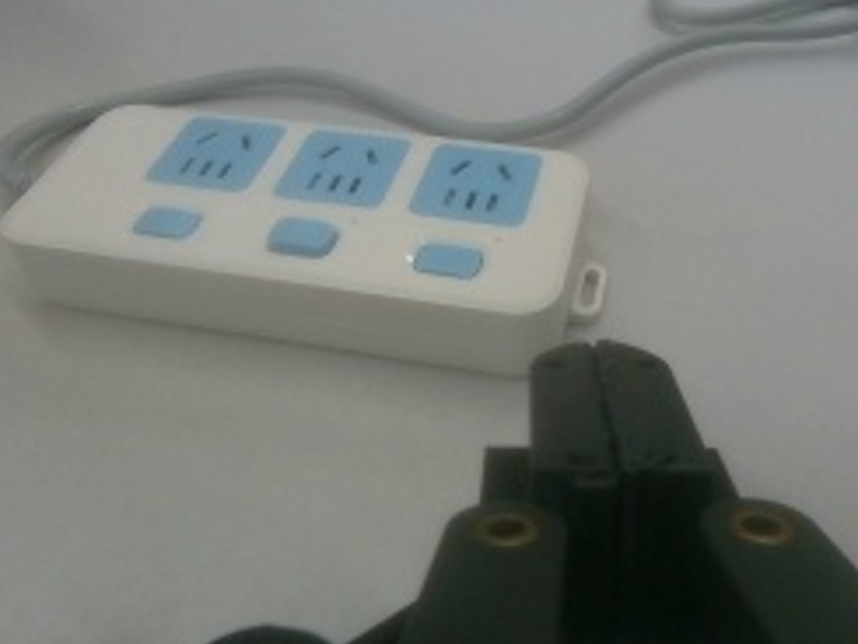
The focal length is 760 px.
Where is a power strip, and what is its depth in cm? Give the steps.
Location: (362, 239)
Endpoints: (15, 203), (603, 271)
Size in the image = √((603 − 15)² + (271 − 203)²) = 592 px
True size ≈ 17.7 cm
Depth = focal length × true size ÷ size in the image = 760 × 17.7 ÷ 592 = 22.7 cm
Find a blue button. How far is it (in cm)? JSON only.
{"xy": [299, 239], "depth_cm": 21.0}
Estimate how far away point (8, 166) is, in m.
0.257
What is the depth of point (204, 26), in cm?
34.4
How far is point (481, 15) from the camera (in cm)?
34.8
